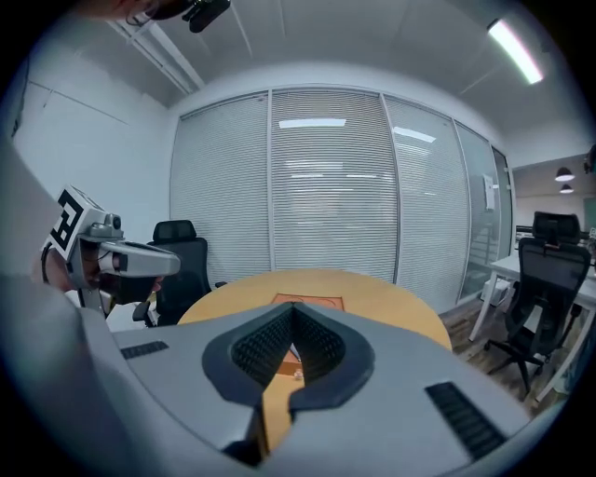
Of the spot at x=342, y=285 and the spot at x=253, y=133, which lies nearer to the camera?
=> The spot at x=342, y=285, I think.
What's the camera's distance to the spot at x=238, y=265?
=> 117.2 cm or so.
Which is at less depth: the spot at x=248, y=279 or the spot at x=277, y=246?
=> Looks like the spot at x=248, y=279.
